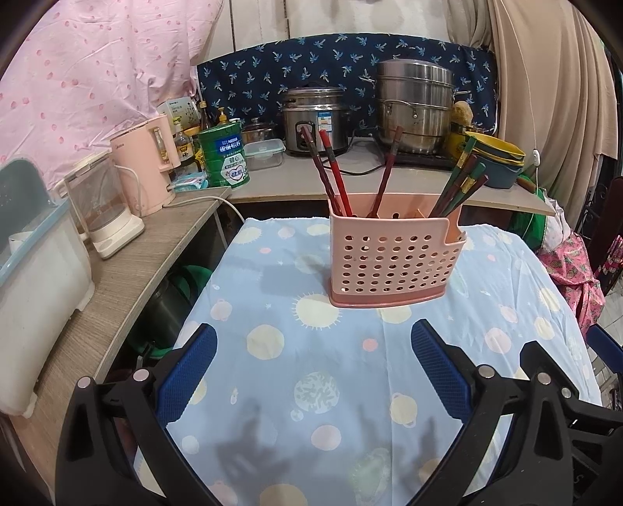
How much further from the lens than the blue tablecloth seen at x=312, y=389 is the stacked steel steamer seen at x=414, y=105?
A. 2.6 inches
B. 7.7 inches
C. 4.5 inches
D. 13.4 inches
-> D
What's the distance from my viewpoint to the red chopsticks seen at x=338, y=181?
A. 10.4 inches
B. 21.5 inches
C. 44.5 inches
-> A
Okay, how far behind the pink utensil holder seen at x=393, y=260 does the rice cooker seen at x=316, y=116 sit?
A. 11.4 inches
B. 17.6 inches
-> B
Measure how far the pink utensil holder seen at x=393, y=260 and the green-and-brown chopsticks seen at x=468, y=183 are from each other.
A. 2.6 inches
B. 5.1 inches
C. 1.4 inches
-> B
